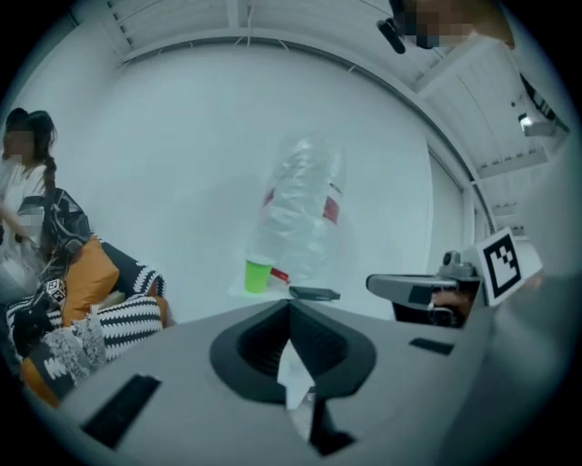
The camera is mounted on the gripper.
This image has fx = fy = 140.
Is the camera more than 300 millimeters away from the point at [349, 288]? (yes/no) Yes
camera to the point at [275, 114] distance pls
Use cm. Roughly 63.6 centimeters.
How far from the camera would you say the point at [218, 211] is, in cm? Depth: 57.6 centimeters.
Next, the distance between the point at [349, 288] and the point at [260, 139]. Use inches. Around 35.7 inches, point to point.
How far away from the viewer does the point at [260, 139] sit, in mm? 618 millimeters, roughly.
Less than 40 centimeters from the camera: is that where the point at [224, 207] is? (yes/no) No
